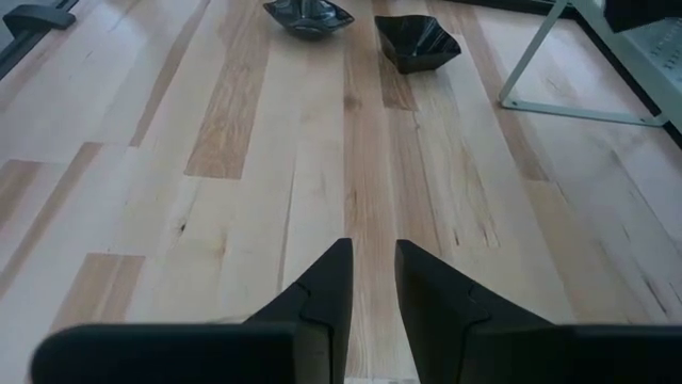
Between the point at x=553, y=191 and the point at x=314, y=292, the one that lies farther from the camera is the point at x=553, y=191.
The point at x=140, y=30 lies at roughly 0.397 metres from the camera.
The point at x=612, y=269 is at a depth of 0.288 metres.
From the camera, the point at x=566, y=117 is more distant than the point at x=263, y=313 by 0.349 metres.
